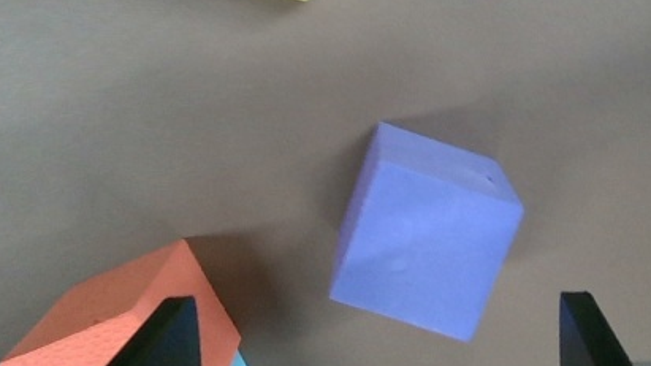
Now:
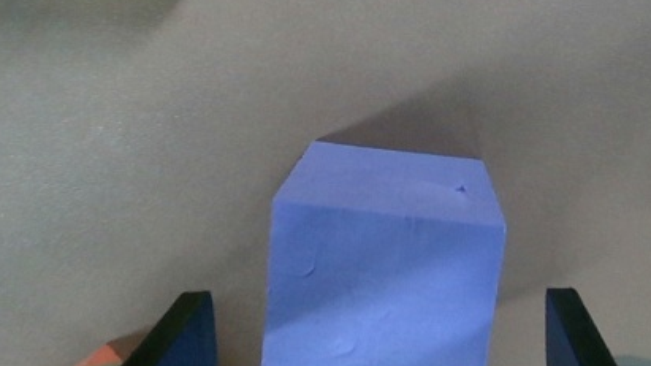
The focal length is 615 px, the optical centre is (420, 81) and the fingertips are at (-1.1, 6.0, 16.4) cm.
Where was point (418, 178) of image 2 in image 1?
[461, 165]
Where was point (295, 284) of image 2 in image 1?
[378, 219]
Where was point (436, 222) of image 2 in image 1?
[476, 197]
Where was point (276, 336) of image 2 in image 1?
[357, 251]
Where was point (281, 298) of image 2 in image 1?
[367, 227]
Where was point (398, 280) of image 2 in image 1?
[444, 230]
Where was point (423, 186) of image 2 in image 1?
[465, 171]
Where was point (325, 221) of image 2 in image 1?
[407, 182]
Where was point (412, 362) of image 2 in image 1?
[441, 285]
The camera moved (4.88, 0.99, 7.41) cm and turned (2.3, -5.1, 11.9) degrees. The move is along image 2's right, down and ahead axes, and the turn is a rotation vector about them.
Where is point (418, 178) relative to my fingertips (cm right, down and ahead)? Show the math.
Match in image 1: (461, 165)
Lens distortion: small
With the camera's turn undone = (461, 165) rotated by (-2.3, 5.1, -11.9) degrees = (536, 175)
Disparity in x = 536 − 418 = 118 px
Pixels from centre = 536 − 420 = 116 px
Depth = (focal length × move right − pixels from centre × move ahead) ÷ disparity = (615 × 4.88 − 116 × 7.41) ÷ 118 = (3001.2 − 859.56) ÷ 118 = 2141.64 ÷ 118 = 18.1 cm
Right of the camera = (x − centre x) × depth ÷ focal length = (418 − 420) × 18.1 ÷ 615 = -0.1 cm
Down from the camera = (y − centre y) × depth ÷ focal length = (178 − 81) × 18.1 ÷ 615 = 2.9 cm
From the fingertips = (right, down, depth) − fingertips = (-0.1, 2.9, 18.1) − (-1.1, 6.0, 16.4) = (1.0, -3.1, 1.7) cm
Between the fingers? no
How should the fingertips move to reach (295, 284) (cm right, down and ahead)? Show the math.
Match in image 1: (378, 219)
Lens distortion: small
With the camera's turn undone = (378, 219) rotated by (-2.3, 5.1, -11.9) degrees = (464, 245)
Disparity in x = 464 − 295 = 169 px
Pixels from centre = 464 − 420 = 44 px
Depth = (focal length × move right − pixels from centre × move ahead) ÷ disparity = (615 × 4.88 − 44 × 7.41) ÷ 169 = (3001.2 − 326.04) ÷ 169 = 2675.16 ÷ 169 = 15.8 cm
Right of the camera = (x − centre x) × depth ÷ focal length = (295 − 420) × 15.8 ÷ 615 = -3.2 cm
Down from the camera = (y − centre y) × depth ÷ focal length = (284 − 81) × 15.8 ÷ 615 = 5.2 cm
From the fingertips = (right, down, depth) − fingertips = (-3.2, 5.2, 15.8) − (-1.1, 6.0, 16.4) = (-2.1, -0.8, -0.6) cm
Between the fingers? maybe
